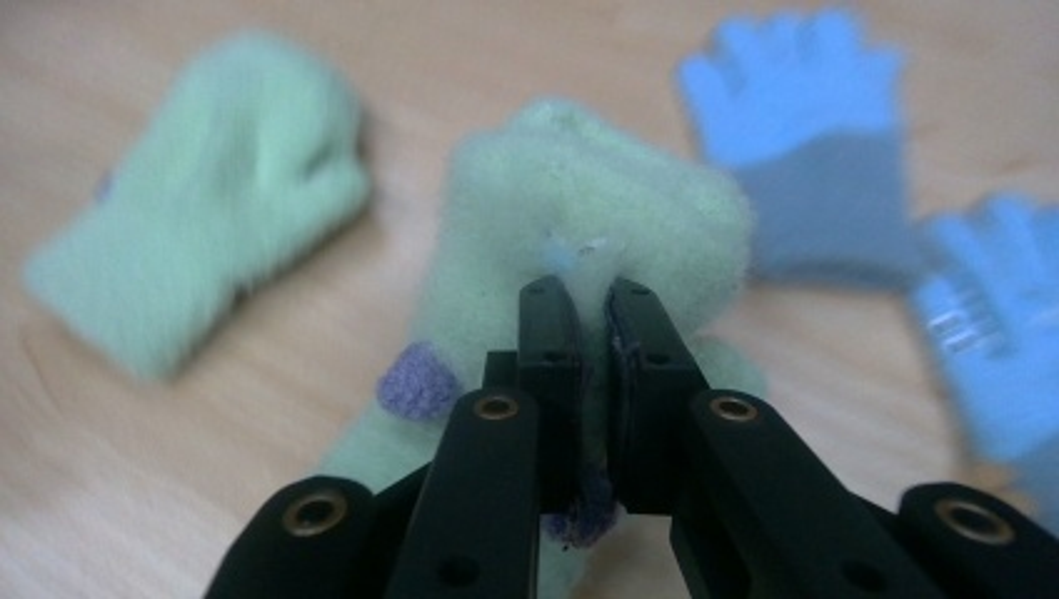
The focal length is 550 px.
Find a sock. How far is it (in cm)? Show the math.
Pixel: (236, 180)
Opposite edges: (100, 349), (331, 67)
Size in the image = √((331 - 100)² + (349 - 67)²) = 365 px
Actual size ≈ 10.9 cm
Distance = focal length · actual size / size in the image = 550 · 10.9 / 365 = 16.4 cm
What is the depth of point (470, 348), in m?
0.10
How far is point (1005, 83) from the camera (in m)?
0.22
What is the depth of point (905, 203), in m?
0.18
